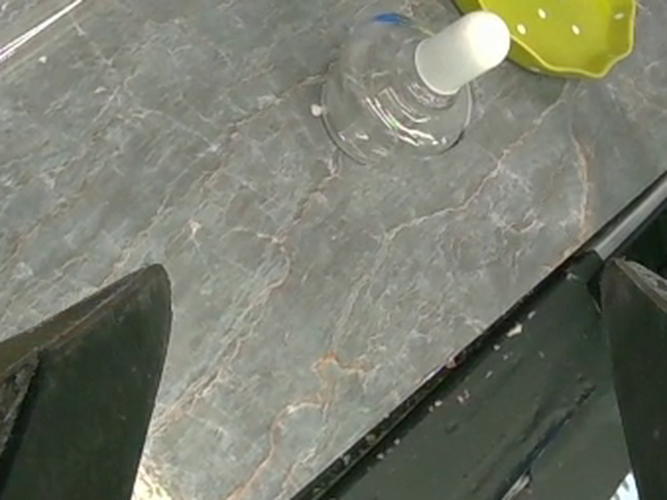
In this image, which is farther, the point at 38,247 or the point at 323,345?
the point at 323,345

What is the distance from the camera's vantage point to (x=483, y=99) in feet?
1.571

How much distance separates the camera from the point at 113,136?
0.344 m

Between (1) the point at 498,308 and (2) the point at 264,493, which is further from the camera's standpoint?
(1) the point at 498,308

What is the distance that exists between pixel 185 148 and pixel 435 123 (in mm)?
122

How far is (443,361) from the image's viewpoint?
40.9 cm

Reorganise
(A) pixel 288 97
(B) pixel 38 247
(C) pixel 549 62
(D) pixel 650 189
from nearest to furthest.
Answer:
(B) pixel 38 247 → (A) pixel 288 97 → (C) pixel 549 62 → (D) pixel 650 189

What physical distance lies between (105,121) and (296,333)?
129 millimetres

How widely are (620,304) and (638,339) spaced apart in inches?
0.43

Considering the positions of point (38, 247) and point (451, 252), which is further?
point (451, 252)

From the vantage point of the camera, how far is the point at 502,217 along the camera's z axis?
1.509 ft

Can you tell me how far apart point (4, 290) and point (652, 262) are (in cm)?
39.4

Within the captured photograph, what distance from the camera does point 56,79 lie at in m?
0.337

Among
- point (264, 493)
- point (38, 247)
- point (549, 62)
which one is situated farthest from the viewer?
point (549, 62)

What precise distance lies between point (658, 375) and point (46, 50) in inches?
11.85

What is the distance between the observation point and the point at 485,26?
33.2 cm

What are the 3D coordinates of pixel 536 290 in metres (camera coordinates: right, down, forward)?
(0.124, 0.025, 0.467)

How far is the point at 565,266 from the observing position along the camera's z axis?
0.485 meters

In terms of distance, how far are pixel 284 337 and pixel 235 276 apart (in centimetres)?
3.6

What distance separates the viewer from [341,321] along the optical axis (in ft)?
1.252

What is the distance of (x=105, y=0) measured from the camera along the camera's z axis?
35.8 centimetres

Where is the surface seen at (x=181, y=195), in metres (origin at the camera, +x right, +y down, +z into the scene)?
(-0.068, -0.025, 0.354)

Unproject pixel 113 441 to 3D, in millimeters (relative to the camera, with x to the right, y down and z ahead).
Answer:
(-34, 29, 124)
